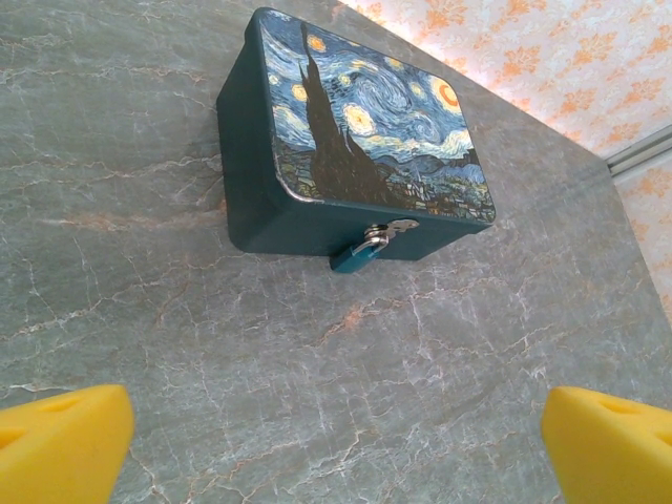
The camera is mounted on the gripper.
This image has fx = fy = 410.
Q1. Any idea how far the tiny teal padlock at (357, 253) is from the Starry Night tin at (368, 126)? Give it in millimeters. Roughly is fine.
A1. 80 millimetres.

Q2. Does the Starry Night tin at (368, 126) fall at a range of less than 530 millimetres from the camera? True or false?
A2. True.

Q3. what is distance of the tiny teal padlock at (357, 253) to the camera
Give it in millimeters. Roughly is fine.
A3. 271 millimetres.

